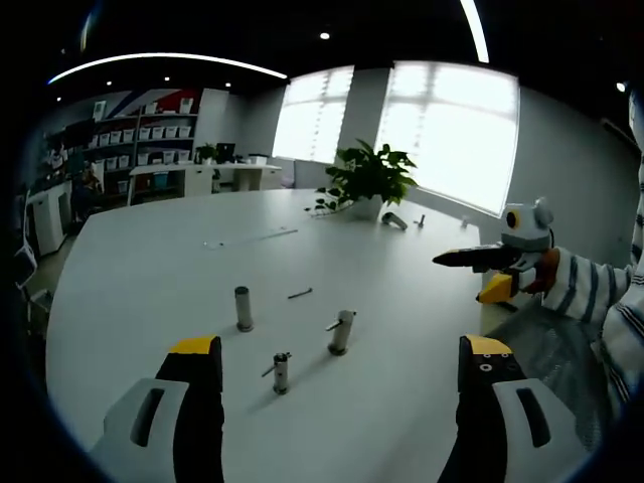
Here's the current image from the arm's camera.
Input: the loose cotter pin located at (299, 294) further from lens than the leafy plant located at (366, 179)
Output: no
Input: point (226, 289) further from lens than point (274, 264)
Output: no
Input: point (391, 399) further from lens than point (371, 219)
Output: no
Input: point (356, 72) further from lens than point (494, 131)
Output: yes
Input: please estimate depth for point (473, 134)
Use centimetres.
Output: 181.4
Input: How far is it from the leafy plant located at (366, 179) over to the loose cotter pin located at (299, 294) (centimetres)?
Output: 67.9
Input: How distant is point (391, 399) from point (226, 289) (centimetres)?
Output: 31.0
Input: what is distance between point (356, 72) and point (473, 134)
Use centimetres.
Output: 201.1
